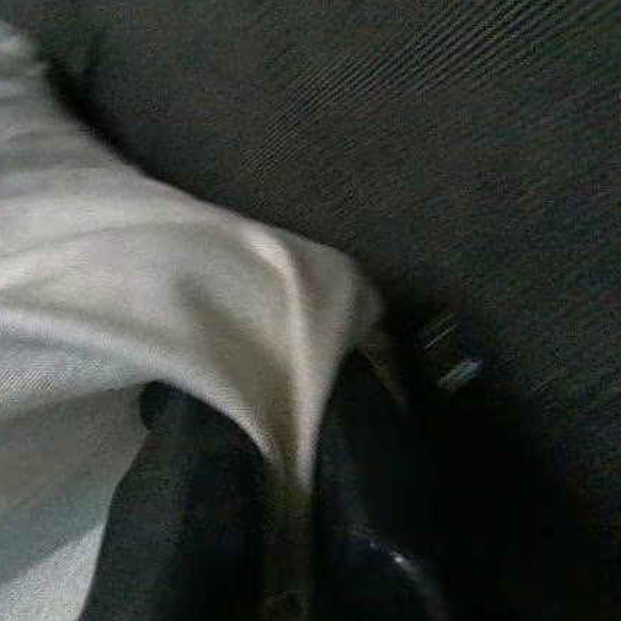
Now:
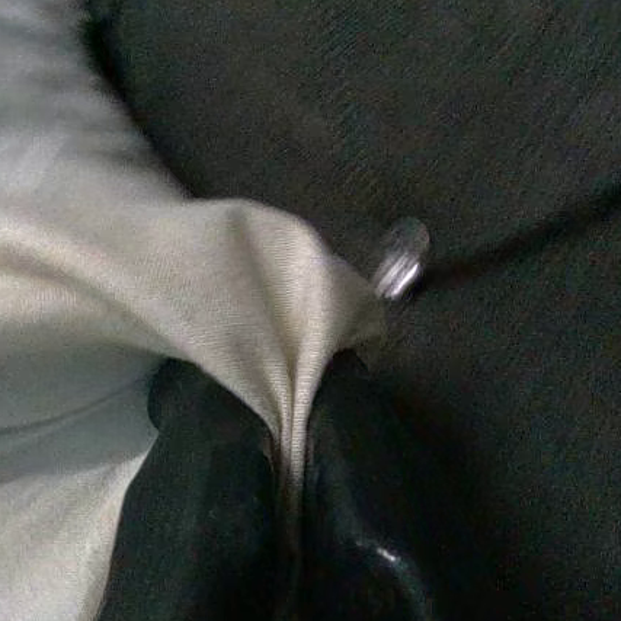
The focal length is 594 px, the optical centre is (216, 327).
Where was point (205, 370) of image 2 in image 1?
moved
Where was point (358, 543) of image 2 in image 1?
on the gripper
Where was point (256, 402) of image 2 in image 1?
moved
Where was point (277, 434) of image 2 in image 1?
moved
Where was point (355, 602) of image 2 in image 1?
on the gripper
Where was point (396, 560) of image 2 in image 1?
on the gripper
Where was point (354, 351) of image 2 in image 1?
on the gripper
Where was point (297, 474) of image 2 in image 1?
on the gripper
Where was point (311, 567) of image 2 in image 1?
on the gripper
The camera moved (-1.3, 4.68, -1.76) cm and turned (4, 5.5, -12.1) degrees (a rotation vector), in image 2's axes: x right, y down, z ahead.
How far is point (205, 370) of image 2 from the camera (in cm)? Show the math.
Match in image 1: it moved, so can't triangulate
Estimated depth ≈ 7.4 cm
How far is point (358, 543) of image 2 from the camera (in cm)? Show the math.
Match in image 1: it moves with the camera, so can't triangulate
Estimated depth ≈ 5.8 cm
